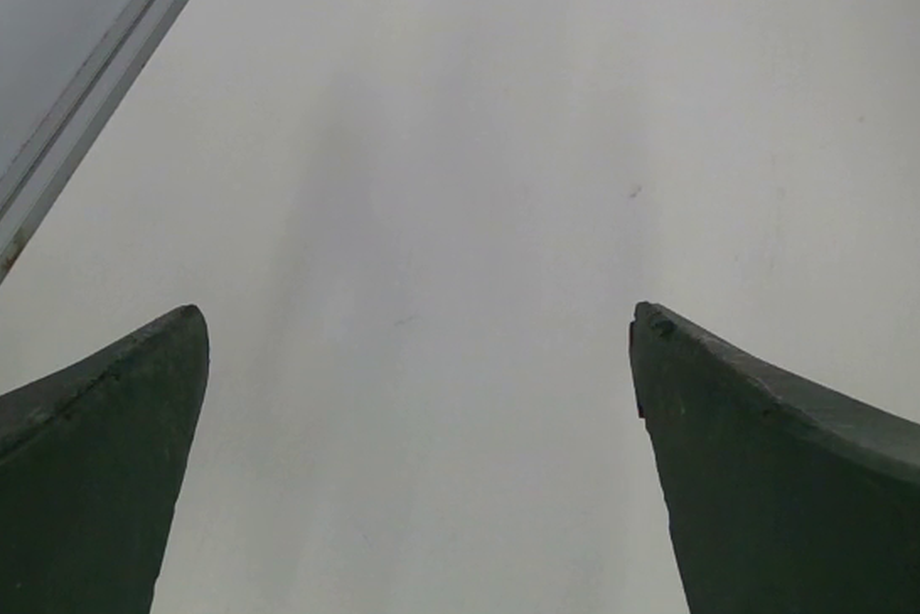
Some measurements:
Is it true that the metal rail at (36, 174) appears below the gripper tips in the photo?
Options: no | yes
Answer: no
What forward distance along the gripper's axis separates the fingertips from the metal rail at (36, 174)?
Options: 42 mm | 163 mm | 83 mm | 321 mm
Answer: 163 mm
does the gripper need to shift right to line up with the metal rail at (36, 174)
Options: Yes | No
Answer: No
